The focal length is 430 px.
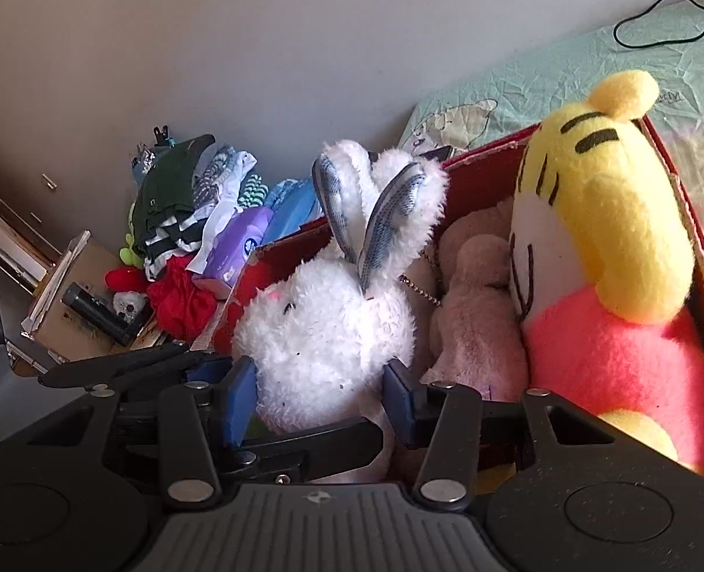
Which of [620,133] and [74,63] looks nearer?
[620,133]

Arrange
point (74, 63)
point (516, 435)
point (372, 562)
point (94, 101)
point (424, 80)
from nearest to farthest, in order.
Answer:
point (372, 562) < point (516, 435) < point (424, 80) < point (74, 63) < point (94, 101)

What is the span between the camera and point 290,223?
0.65 metres

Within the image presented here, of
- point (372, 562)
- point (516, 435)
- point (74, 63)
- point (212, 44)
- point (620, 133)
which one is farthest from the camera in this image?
point (74, 63)

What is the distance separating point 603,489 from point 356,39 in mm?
697

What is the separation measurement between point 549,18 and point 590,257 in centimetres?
53.4

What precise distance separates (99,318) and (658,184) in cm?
107.0

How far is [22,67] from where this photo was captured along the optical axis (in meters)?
0.88

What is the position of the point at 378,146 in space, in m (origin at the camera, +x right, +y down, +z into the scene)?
(0.052, -0.260, 0.780)

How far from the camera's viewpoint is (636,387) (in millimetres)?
99

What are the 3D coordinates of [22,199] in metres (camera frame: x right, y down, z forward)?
(-1.676, -0.423, 1.699)

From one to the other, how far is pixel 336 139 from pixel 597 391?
2.516 feet

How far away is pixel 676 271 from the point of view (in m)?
0.09

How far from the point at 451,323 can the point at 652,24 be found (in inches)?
20.41

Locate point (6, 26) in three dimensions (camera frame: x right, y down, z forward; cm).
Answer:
(-95.3, -71.3, 74.1)

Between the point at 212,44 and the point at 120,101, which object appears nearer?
the point at 212,44

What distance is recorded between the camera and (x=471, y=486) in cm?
6.1

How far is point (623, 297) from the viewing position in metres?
0.11

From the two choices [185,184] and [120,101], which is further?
[120,101]

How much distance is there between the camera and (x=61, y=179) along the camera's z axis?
4.459 feet

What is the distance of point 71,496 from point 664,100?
476mm

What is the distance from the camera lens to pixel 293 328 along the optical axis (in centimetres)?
13.5

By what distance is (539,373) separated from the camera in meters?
0.14
